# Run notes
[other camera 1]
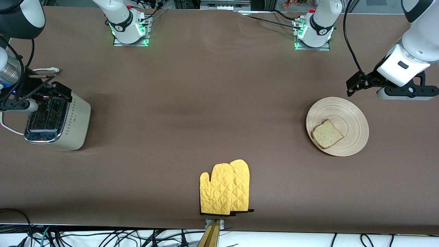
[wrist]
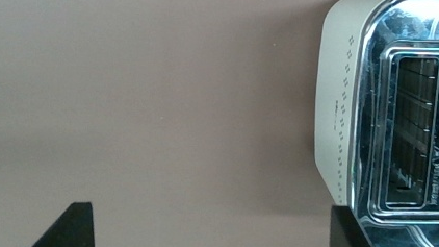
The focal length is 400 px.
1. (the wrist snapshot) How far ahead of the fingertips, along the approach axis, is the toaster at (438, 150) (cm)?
~19 centimetres
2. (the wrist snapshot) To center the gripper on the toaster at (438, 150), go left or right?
right
